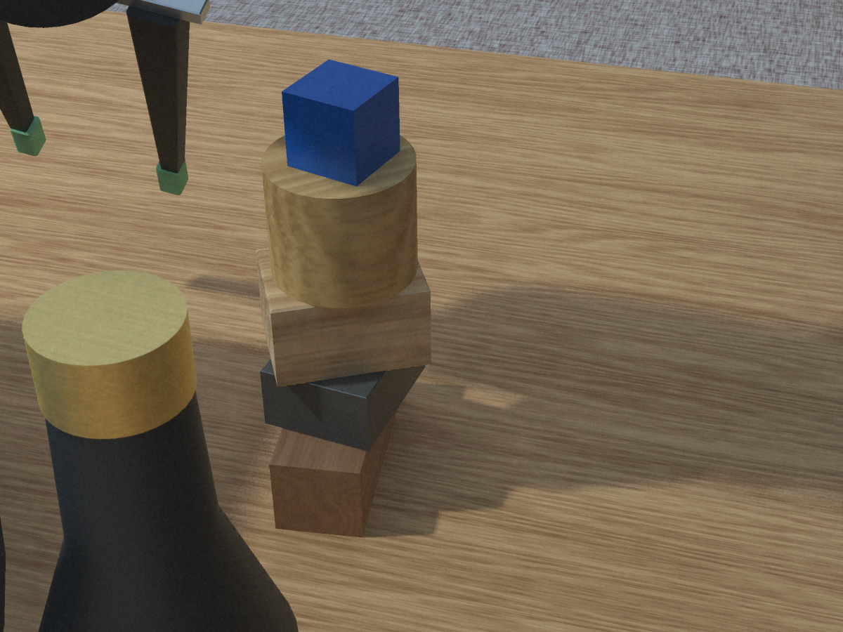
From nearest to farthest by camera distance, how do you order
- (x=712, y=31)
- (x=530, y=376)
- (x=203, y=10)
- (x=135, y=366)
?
(x=135, y=366) → (x=203, y=10) → (x=530, y=376) → (x=712, y=31)

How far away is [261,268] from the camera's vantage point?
1.667 feet

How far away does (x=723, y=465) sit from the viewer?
558 mm

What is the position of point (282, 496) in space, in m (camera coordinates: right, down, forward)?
(-0.053, 0.069, 0.520)

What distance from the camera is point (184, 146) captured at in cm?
57.7

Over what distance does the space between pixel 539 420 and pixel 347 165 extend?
170 millimetres

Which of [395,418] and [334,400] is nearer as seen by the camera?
[334,400]

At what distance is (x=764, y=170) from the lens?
75.3cm

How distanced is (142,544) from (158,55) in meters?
0.288

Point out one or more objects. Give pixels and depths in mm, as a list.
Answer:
- cube (341, 121): 454 mm

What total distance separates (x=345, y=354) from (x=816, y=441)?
20.8 cm

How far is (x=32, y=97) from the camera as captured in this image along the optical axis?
0.834m

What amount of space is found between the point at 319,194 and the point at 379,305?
2.09 inches

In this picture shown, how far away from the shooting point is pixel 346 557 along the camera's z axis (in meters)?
0.518

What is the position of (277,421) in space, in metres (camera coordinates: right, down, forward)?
(-0.056, 0.041, 0.527)

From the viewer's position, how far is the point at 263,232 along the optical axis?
706 mm

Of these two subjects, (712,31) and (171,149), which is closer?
(171,149)

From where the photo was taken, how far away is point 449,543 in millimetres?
523
